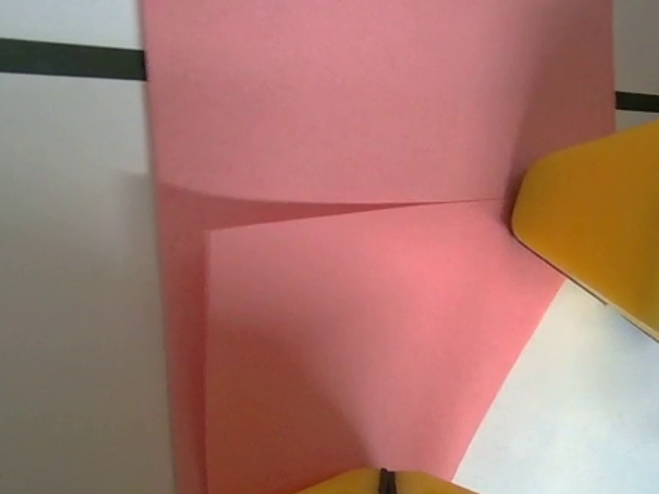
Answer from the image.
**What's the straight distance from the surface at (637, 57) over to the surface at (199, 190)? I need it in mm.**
roughly 103 millimeters

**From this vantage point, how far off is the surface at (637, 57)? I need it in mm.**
roughly 127 millimeters

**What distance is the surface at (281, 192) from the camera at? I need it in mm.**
roughly 89 millimeters

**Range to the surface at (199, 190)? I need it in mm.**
roughly 84 millimeters

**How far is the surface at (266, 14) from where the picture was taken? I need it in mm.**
roughly 88 millimeters

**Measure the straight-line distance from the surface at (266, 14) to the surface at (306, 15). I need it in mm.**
roughly 6 millimeters

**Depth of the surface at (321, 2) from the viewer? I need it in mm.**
roughly 92 millimeters

